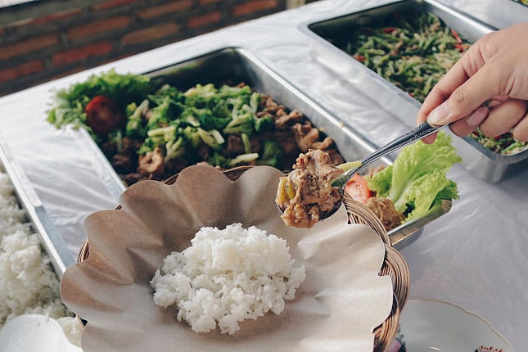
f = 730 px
Prompt: The stainless steel tray at [284, 97] vs the brown parchment paper liner, which is nearer the lens?
Response: It's the brown parchment paper liner.

Prompt: The metal serving spoon at [376, 155] and the woven basket: which is further from the camera?
Response: the metal serving spoon

Prompt: What's the as-the-crow-flies distance from the woven basket at [380, 331] to the brown parchment paper liner at [257, 342]?
Response: 8.0 cm or so.

